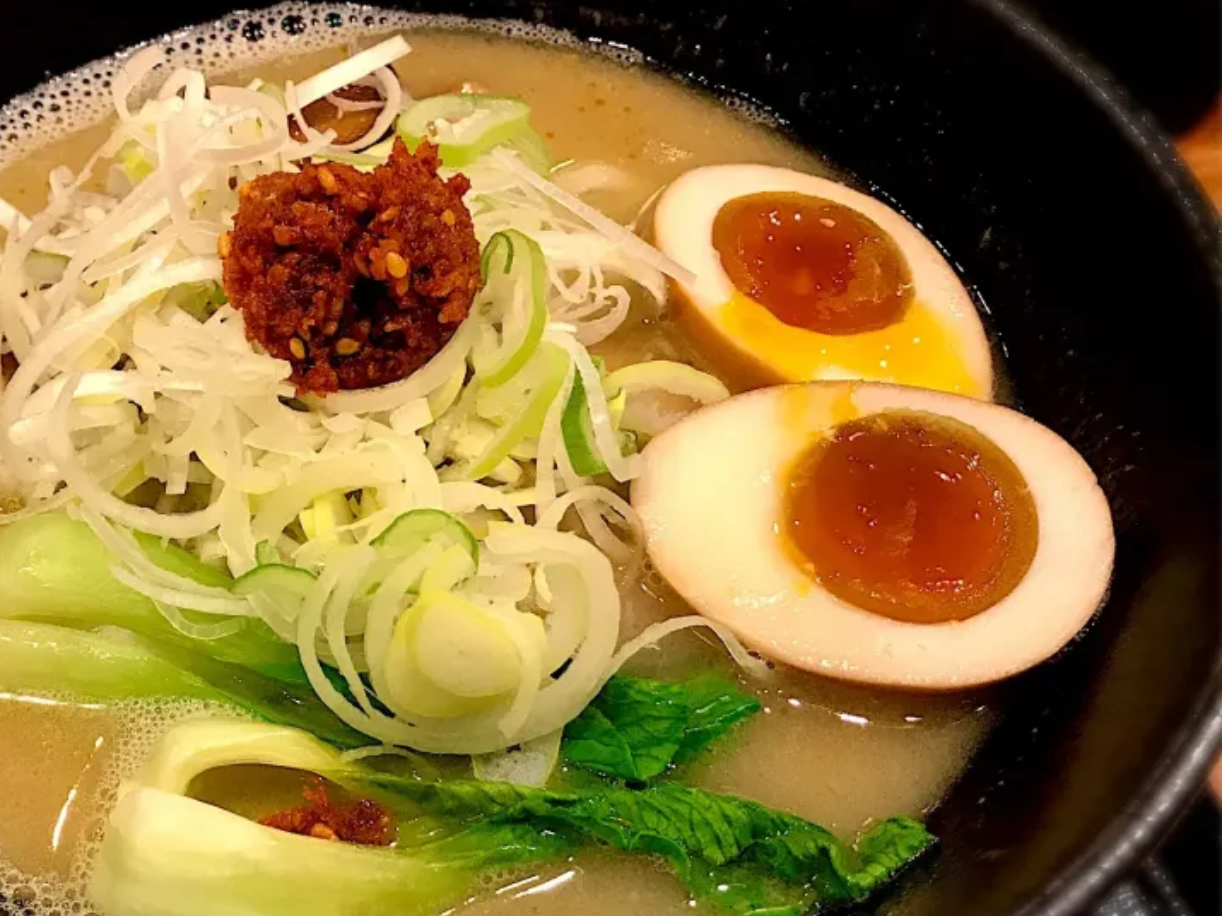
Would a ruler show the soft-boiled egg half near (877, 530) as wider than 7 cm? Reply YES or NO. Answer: NO
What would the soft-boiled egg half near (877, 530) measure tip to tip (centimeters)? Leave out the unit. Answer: 5.5
